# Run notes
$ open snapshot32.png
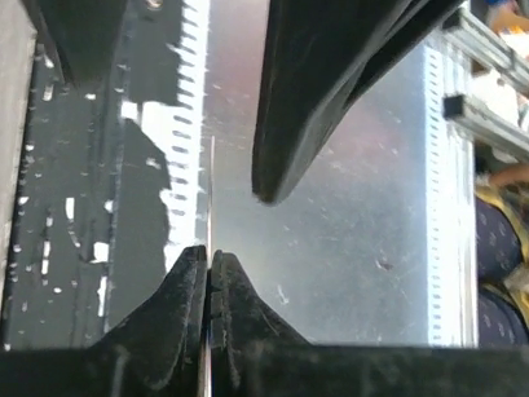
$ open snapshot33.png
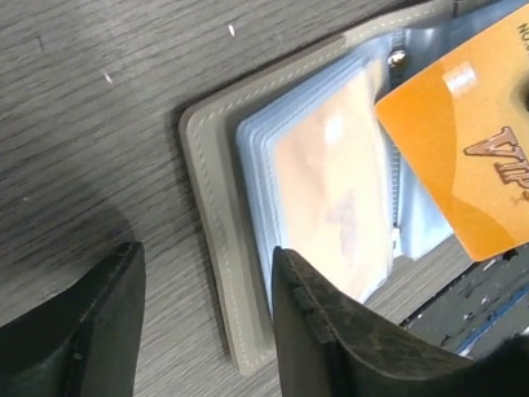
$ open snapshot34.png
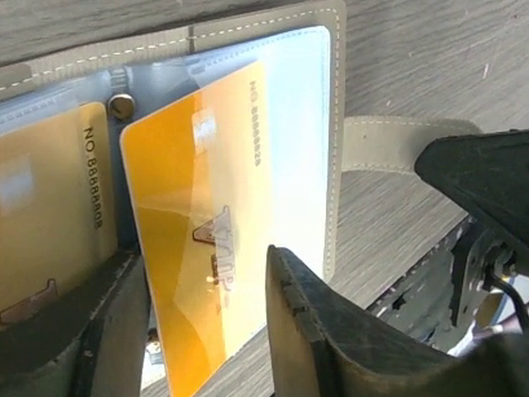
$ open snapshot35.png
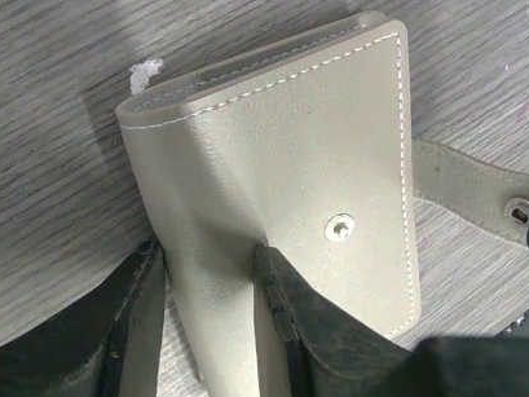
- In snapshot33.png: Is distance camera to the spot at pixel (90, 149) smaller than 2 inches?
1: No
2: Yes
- 1
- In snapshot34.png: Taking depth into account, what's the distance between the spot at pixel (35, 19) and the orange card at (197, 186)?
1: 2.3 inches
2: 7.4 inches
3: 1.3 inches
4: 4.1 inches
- 1
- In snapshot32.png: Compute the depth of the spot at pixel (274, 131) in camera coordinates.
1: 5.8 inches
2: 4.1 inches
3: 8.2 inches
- 2
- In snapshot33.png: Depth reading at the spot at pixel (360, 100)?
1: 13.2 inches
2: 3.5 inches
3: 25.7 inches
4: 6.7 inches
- 4
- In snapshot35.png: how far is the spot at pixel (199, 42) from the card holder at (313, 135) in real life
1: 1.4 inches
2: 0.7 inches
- 1
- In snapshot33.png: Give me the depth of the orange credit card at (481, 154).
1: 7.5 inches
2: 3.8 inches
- 1
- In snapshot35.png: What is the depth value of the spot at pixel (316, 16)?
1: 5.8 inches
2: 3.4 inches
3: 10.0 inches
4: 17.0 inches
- 1
